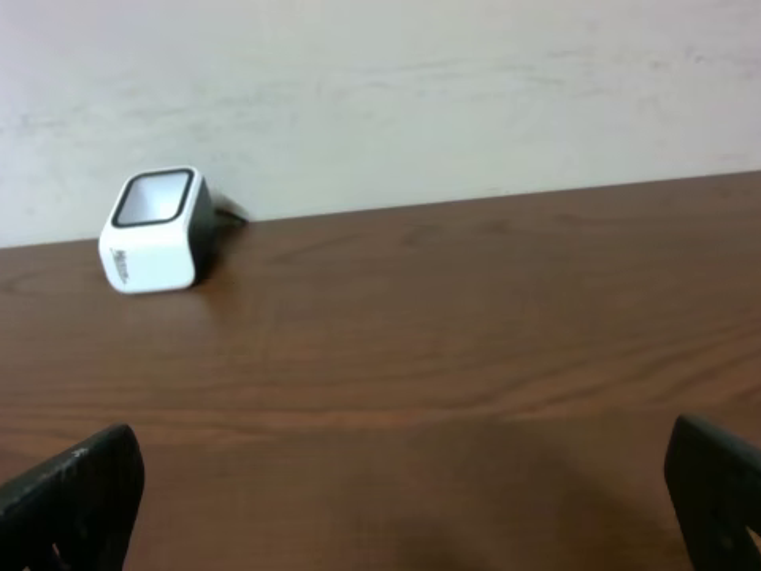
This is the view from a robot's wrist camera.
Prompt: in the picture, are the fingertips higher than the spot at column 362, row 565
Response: Yes.

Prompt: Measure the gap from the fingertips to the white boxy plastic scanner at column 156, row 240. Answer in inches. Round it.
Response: The fingertips are 17 inches from the white boxy plastic scanner at column 156, row 240.

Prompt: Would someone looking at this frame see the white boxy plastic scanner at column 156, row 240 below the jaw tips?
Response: No.

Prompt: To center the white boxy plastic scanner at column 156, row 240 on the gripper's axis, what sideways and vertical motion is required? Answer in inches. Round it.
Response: Aligning the claw with the white boxy plastic scanner at column 156, row 240 in gripper coordinates takes 9 inches to the left and 3 inches down.

